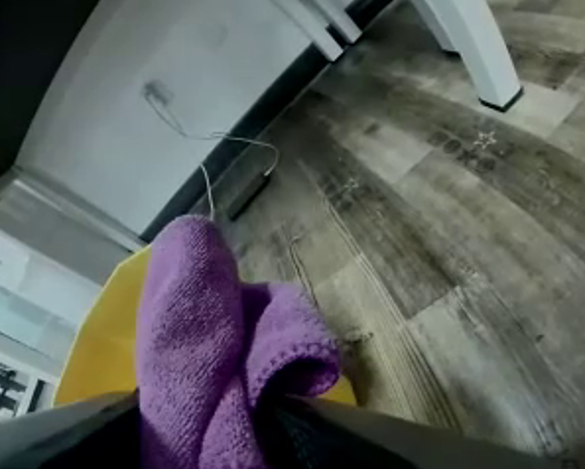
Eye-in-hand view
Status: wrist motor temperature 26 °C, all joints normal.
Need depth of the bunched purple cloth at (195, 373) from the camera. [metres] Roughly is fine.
0.08

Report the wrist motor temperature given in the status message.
The wrist motor temperature is 26 °C.

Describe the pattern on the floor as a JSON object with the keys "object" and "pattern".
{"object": "floor", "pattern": "wood grain planks"}

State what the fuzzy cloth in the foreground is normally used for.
It is normally used for wiping and drying surfaces.

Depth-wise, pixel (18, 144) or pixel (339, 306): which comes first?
pixel (339, 306)

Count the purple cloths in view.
One purple cloth.

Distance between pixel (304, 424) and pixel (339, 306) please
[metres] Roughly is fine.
0.38

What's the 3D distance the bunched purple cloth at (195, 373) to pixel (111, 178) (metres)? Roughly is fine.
1.20

